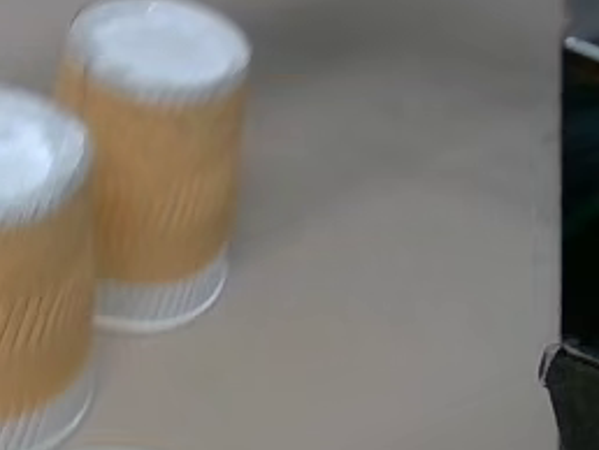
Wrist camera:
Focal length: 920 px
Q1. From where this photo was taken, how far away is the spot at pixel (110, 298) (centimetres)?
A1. Looks like 28.3 centimetres.

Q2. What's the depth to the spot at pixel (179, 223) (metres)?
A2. Its depth is about 0.275 metres.

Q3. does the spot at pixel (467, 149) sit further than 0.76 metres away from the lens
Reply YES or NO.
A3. NO

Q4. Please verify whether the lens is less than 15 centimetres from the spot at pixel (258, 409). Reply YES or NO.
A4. NO

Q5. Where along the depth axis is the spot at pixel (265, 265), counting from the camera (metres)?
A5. Looks like 0.332 metres.

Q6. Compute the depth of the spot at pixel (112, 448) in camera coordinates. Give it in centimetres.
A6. Depth: 25.4 centimetres.

